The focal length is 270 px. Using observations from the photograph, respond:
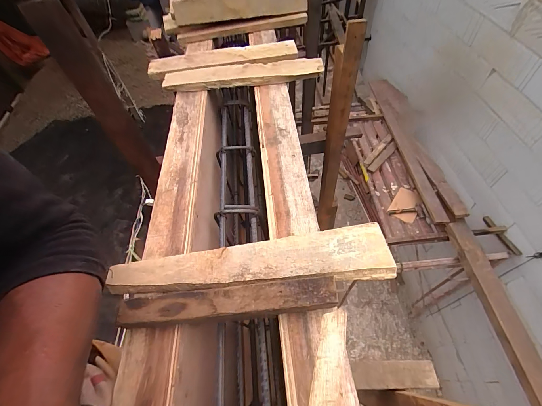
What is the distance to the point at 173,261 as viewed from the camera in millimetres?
336

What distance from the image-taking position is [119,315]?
0.294 metres

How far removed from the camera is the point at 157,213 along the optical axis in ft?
1.311

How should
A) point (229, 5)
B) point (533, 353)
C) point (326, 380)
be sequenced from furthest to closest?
point (533, 353)
point (229, 5)
point (326, 380)

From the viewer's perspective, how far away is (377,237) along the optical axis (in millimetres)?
333

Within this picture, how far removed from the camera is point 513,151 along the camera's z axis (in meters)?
1.732

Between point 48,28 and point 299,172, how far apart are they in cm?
64.3

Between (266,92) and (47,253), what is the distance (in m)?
0.470

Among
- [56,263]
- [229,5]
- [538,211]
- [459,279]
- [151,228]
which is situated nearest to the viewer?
[56,263]

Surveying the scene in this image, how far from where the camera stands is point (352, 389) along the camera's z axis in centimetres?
26.3

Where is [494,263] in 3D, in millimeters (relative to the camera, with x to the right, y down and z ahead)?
(1504, 409, 1796)

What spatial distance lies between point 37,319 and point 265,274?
20.4 centimetres

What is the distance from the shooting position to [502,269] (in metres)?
1.778

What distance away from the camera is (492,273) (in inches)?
62.99

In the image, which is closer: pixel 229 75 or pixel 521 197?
pixel 229 75

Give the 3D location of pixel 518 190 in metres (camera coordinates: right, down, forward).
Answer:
(1.593, -0.078, 1.716)

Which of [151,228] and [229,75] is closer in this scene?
[151,228]

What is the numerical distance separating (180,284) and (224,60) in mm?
498

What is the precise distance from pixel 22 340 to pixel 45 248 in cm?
7.7

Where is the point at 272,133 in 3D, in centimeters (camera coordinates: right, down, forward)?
(0.3, -12.6, 48.2)

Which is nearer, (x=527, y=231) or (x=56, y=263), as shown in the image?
(x=56, y=263)

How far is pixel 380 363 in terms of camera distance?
2.000ft

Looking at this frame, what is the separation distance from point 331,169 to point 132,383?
92.5 cm
